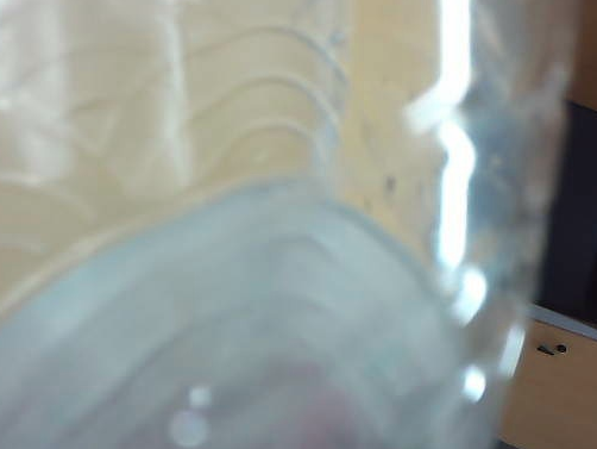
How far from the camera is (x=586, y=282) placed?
103.8 centimetres

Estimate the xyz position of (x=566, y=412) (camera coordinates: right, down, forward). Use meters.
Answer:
(0.737, 0.517, 1.493)

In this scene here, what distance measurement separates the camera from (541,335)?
1.44m

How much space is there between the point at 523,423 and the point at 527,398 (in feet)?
0.31

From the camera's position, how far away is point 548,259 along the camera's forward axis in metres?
1.06

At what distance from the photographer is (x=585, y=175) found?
1.08m

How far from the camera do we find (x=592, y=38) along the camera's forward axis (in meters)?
1.47

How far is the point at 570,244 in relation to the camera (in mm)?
1058

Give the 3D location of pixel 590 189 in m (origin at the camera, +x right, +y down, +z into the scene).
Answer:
(0.574, -0.068, 1.075)

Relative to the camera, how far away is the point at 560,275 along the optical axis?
1049 millimetres

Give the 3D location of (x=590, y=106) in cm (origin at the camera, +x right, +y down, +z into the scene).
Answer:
(82.7, -33.3, 155.1)

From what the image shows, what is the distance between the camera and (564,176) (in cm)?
108.7

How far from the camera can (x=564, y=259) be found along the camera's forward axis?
3.460 feet
